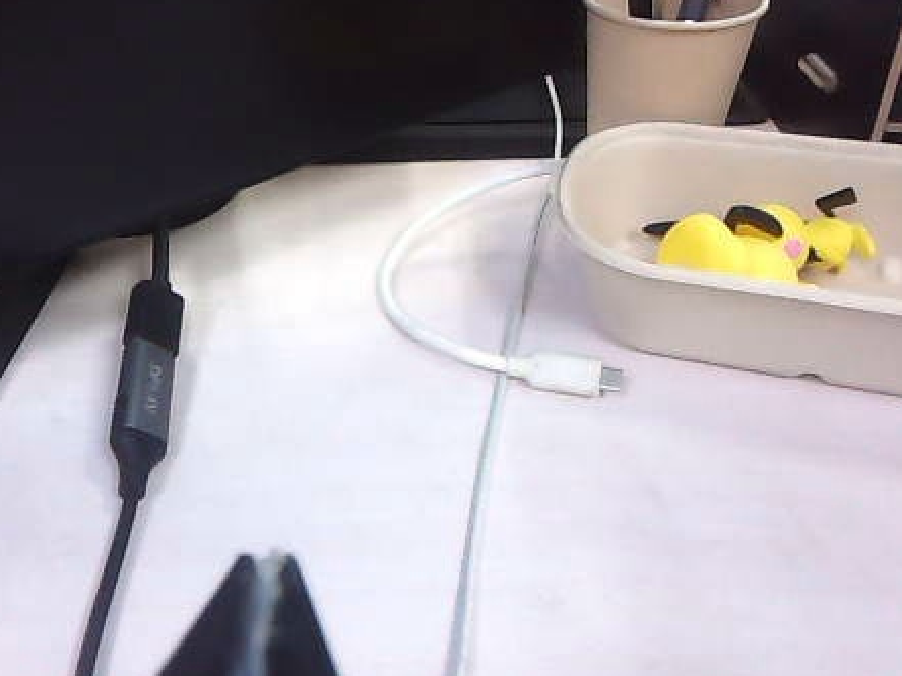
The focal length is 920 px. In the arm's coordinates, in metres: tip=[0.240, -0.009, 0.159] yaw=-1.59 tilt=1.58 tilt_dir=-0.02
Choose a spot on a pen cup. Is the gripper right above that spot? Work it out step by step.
Pen cup: pixel (673, 45)
Where the gripper would land: below the image
Error right in the image: about 0.130 m
Error up in the image: about 0.296 m
Image right, in the arm's axes = (cos(yaw), sin(yaw)) = (cos(-1.59), sin(-1.59)) = (-0.019, -1.000)
Image up, in the arm's axes = (-sin(yaw), cos(yaw)) = (1.000, -0.019)
Move = error right * image right + error up * image up = 0.130 * (-0.019, -1.000) + 0.296 * (1.000, -0.019) = (0.294, -0.136) m
Target = tip + move = (0.240, -0.009) + (0.294, -0.136) = (0.534, -0.145) m
Distance to move = sqrt(0.294^2 + (-0.136)^2) = 0.324 m
Lined up (within 0.02 m)? 0.324 >= 0.02, so no
